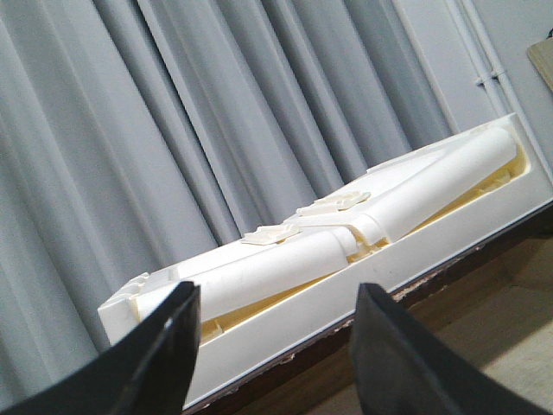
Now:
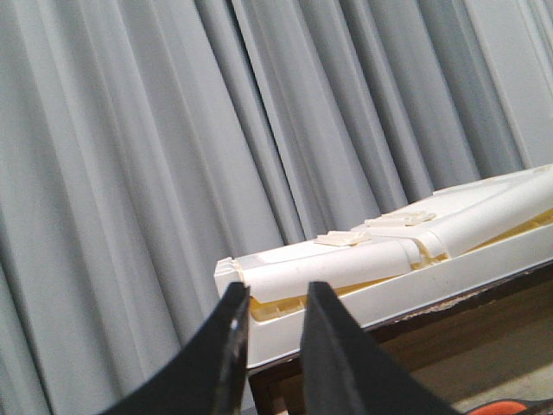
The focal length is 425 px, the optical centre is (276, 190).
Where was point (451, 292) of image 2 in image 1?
[396, 283]
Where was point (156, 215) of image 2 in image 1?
[66, 234]
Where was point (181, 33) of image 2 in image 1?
[71, 22]
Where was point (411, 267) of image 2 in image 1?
[348, 260]
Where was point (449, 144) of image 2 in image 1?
[379, 122]
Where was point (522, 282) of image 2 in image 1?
[473, 260]
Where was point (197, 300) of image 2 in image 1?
hidden
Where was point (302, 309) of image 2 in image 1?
[222, 334]
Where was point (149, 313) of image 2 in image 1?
[70, 347]
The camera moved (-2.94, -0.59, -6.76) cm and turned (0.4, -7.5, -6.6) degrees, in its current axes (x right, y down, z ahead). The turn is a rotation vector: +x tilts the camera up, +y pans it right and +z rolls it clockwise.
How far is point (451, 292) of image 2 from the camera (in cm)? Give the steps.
In image 1: (396, 283)
Lens distortion: small
With the camera's turn undone = (396, 283) rotated by (-0.4, 7.5, 6.6) degrees = (446, 308)
Disparity in y = 308 - 292 = 16 px
Pixels from centre = 308 - 190 = 118 px
Depth = (focal length * move down - pixels from centre * move ahead) / disparity = (425 * (-0.59) - 118 * (-6.76)) / 16 = (-250.75 - (-797.68)) / 16 = 546.93 / 16 = 34.2 cm
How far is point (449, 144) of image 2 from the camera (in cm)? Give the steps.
In image 1: (379, 122)
Lens distortion: small
With the camera's turn undone = (379, 122) rotated by (-0.4, 7.5, 6.6) degrees = (447, 138)
Disparity in y = 138 - 144 = -6 px, too small to triangulate
Depth by eye ~ 96.0 cm
